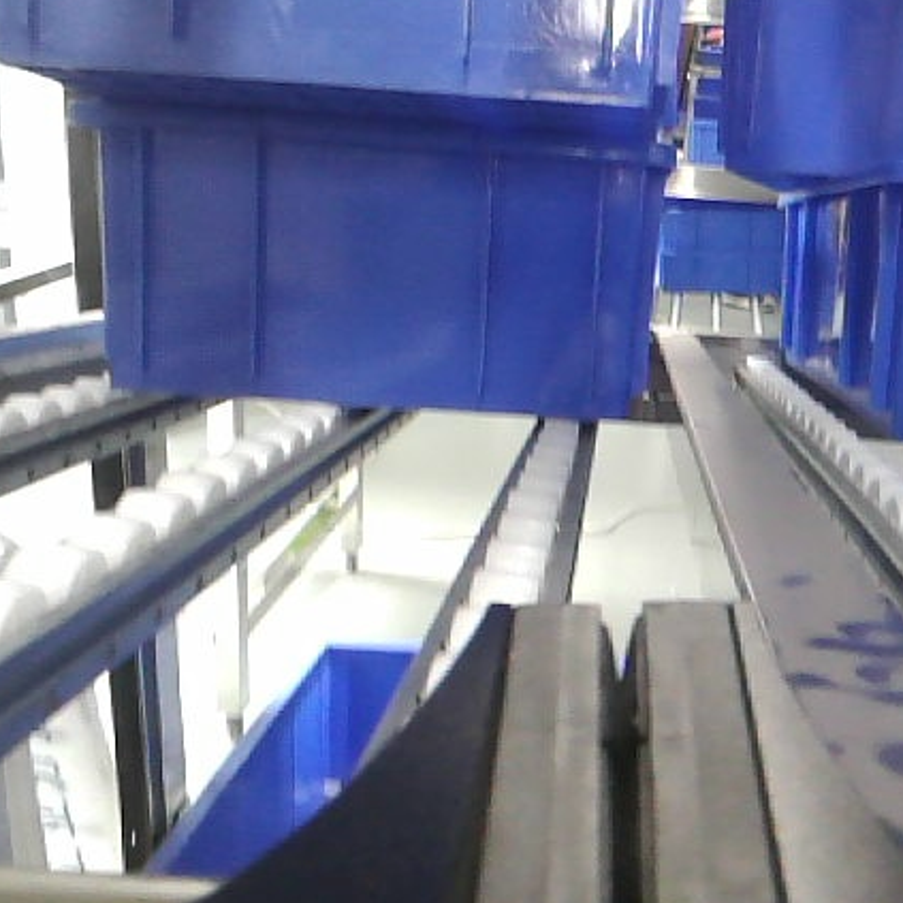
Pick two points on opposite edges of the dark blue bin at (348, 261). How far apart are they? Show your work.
True size ≈ 31.8 cm
Opposite edges: (105, 245), (650, 281)
Apparent size = √((650 − 105)² + (281 − 245)²) = 546 px
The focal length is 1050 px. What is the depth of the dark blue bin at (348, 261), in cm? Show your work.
Distance from the camera = focal length × true size ÷ apparent size = 1050 × 31.8 ÷ 546 = 61.2 cm
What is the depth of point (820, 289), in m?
0.909
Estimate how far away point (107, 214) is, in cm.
61.5
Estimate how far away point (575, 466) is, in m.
0.597
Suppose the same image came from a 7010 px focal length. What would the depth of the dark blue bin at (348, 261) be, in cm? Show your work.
Distance from the camera = focal length × true size ÷ apparent size = 7010 × 31.8 ÷ 546 = 408.3 cm
